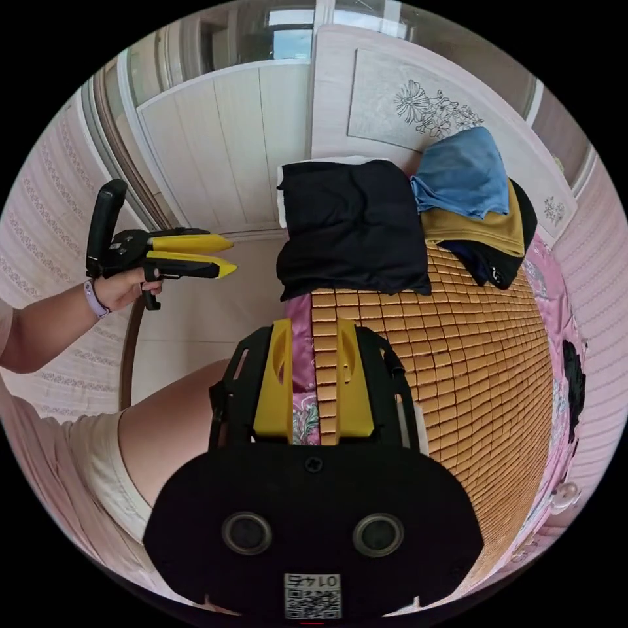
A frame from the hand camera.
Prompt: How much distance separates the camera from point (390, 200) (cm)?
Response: 31 cm

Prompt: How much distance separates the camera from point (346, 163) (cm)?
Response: 32 cm

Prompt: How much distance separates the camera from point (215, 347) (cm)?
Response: 74 cm

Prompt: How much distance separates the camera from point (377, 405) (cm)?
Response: 6 cm

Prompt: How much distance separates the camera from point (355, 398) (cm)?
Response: 7 cm

